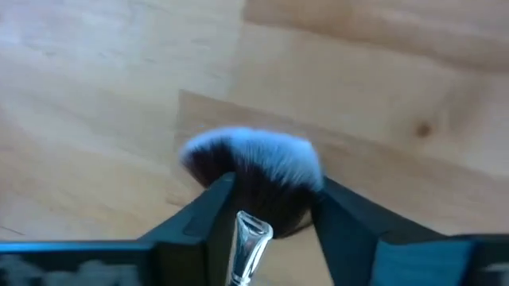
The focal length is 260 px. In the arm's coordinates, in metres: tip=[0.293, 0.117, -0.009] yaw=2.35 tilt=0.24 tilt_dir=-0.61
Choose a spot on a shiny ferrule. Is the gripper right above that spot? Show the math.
Shiny ferrule: at (250, 234)
Spot straight below the gripper: (277, 185)
Gap right in the image: about -0.010 m
Gap up in the image: about -0.020 m
Image right, in the arm's axes = (cos(yaw), sin(yaw)) = (cos(2.35), sin(2.35)) = (-0.703, 0.711)
Image up, in the arm's axes = (-sin(yaw), cos(yaw)) = (-0.711, -0.703)
Move = gap right * image right + gap up * image up = -0.010 * (-0.703, 0.711) + (-0.020) * (-0.711, -0.703) = (0.021, 0.007) m
Goal = tip + move = (0.293, 0.117) + (0.021, 0.007) = (0.314, 0.124) m
Length of the move = sqrt(0.021^2 + 0.007^2) = 0.022 m
Lined up (within 0.02 m)? 0.022 >= 0.02, so no
